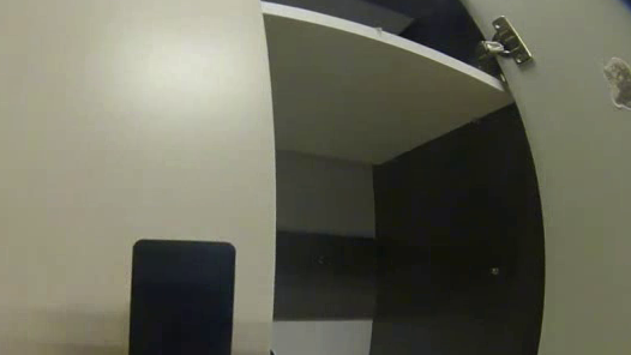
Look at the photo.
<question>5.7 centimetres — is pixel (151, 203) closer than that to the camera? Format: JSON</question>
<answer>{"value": false}</answer>
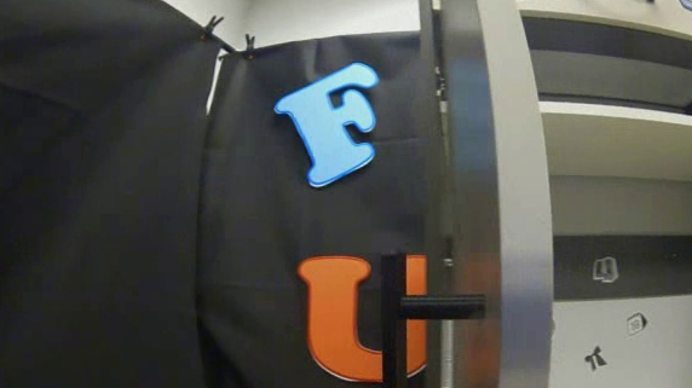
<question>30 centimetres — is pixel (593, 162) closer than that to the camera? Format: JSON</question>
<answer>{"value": false}</answer>
